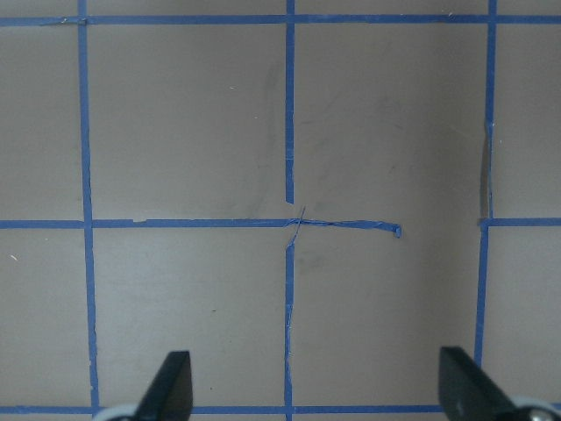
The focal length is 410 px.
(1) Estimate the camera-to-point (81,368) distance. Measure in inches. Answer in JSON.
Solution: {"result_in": 20.3}
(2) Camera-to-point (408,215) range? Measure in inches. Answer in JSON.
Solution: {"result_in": 19.7}
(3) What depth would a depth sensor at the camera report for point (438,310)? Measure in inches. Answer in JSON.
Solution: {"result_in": 20.1}
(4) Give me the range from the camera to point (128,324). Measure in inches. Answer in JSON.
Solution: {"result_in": 20.1}
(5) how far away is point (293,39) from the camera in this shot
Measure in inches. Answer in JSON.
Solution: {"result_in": 18.9}
